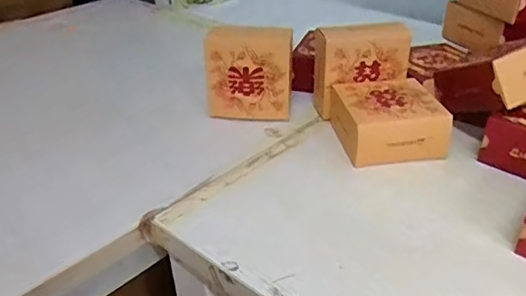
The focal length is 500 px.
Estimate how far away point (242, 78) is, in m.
0.591
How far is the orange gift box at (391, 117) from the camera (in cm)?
56.5
